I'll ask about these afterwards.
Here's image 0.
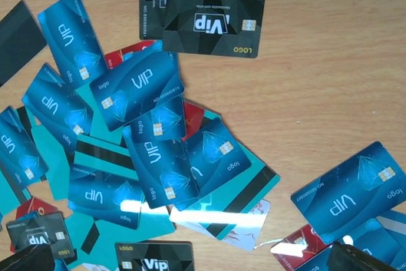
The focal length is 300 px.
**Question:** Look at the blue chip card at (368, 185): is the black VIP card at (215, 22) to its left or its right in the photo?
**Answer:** Left

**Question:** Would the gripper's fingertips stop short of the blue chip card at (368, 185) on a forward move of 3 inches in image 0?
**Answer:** Yep

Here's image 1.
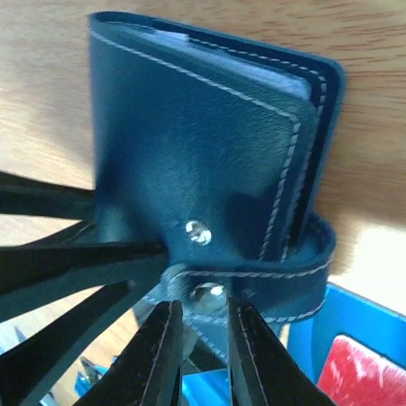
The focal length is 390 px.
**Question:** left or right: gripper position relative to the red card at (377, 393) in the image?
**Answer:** Left

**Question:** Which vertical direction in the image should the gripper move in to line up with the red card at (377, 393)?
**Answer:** Down

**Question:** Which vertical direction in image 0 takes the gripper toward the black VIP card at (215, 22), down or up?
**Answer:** Up

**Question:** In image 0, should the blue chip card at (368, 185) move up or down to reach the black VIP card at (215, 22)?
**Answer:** Up

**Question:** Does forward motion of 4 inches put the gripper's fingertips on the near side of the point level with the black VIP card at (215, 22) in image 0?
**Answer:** Yep

